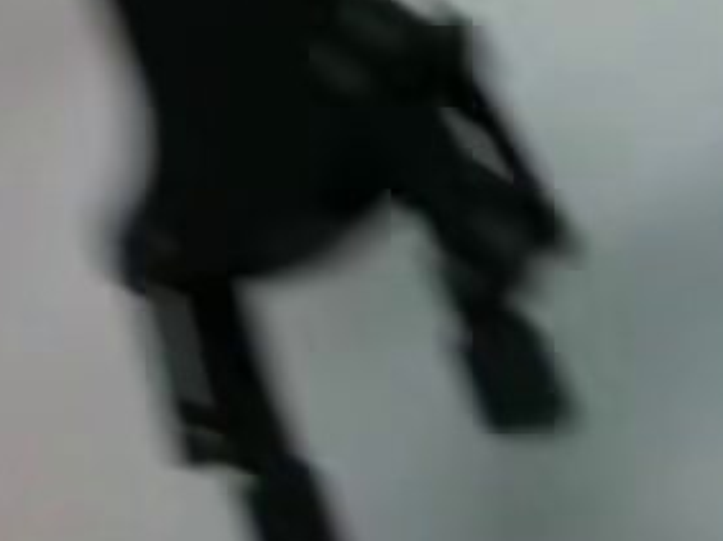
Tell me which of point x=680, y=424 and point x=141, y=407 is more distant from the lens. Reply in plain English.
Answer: Point x=141, y=407, it's more distant.
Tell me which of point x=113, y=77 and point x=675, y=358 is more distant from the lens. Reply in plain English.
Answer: Point x=113, y=77, it's more distant.
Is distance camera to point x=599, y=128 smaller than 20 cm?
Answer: nope
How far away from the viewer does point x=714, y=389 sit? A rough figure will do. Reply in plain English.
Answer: About 34 cm from the camera.
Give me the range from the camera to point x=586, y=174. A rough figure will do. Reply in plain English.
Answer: It's roughly 39 cm from the lens.
